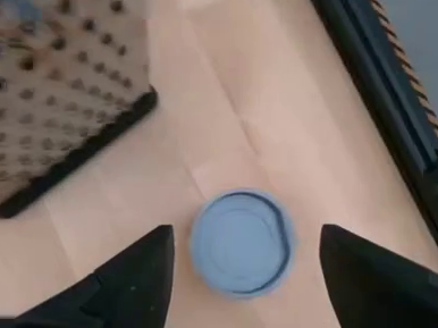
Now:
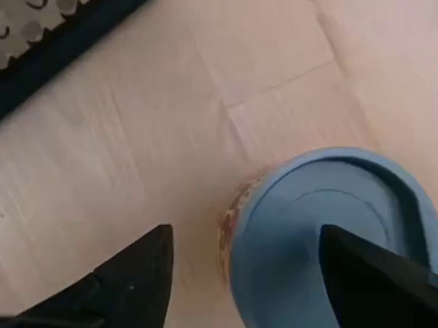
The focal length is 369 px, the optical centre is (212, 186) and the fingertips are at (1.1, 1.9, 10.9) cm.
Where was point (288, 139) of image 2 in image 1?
[224, 185]
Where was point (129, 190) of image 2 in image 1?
[137, 214]
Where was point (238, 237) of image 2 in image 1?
[195, 232]
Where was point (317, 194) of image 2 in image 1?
[233, 211]
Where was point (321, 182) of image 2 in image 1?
[235, 205]
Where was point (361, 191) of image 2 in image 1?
[256, 210]
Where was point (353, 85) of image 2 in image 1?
[260, 158]
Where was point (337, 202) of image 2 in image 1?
[243, 215]
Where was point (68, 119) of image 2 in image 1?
[106, 175]
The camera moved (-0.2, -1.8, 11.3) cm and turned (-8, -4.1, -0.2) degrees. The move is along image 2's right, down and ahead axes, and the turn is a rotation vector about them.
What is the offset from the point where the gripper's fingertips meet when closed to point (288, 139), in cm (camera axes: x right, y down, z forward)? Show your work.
In image 1: (224, 185)
Lens distortion: small
Corrected for the turn = (224, 185) rotated by (8, 4.1, 0.2) degrees = (251, 133)
Parallax in x = 251 - 288 = -37 px
Pixels from centre = 251 - 212 = 39 px
Depth = (focal length × move right - pixels from centre × move ahead) / parallax = (369 × (-0.2) - 39 × 11.3) / (-37) = (-73.8 - 440.7) / (-37) = -514.5 / (-37) = 13.9 cm
Right of the camera = (x - centre x) × depth / focal length = (288 - 212) × 13.9 / 369 = 2.9 cm
Down from the camera = (y - centre y) × depth / focal length = (139 - 186) × 13.9 / 369 = -1.8 cm
Offset = (right, down, depth) - fingertips = (2.9, -1.8, 13.9) - (1.1, 1.9, 10.9) = (1.8, -3.7, 3.0) cm
If I closed now, would that point be between the fingertips? no
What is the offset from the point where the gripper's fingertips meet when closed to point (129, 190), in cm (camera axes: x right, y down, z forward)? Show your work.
In image 1: (137, 214)
Lens distortion: small
Corrected for the turn = (137, 214) rotated by (8, 4.1, 0.2) degrees = (164, 162)
Parallax in x = 164 - 129 = 35 px
Pixels from centre = 164 - 212 = -48 px
Depth = (focal length × move right - pixels from centre × move ahead) / parallax = (369 × (-0.2) - (-48) × 11.3) / 35 = (-73.8 - (-542.4)) / 35 = 468.6 / 35 = 13.4 cm
Right of the camera = (x - centre x) × depth / focal length = (129 - 212) × 13.4 / 369 = -3.0 cm
Down from the camera = (y - centre y) × depth / focal length = (190 - 186) × 13.4 / 369 = 0.1 cm
Offset = (right, down, depth) - fingertips = (-3.0, 0.1, 13.4) - (1.1, 1.9, 10.9) = (-4.1, -1.8, 2.5) cm
If I closed now, would that point be between the fingertips? no
